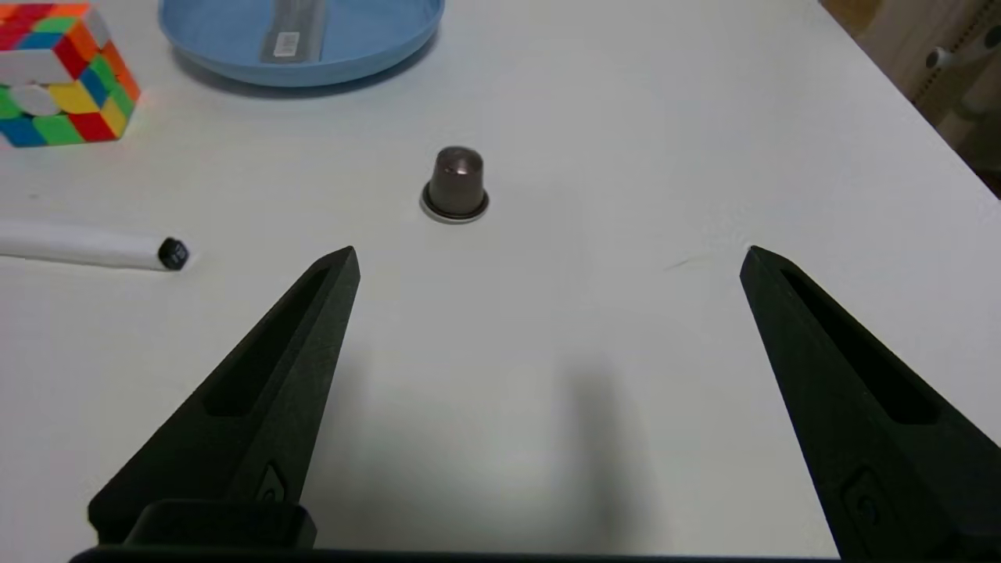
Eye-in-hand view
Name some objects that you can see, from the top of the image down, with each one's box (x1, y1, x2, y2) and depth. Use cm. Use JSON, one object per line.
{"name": "blue plate", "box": [160, 0, 444, 87], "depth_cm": 38.1}
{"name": "rubik's cube", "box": [0, 3, 140, 147], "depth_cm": 26.5}
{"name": "white marker", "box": [0, 221, 189, 271], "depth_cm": 23.1}

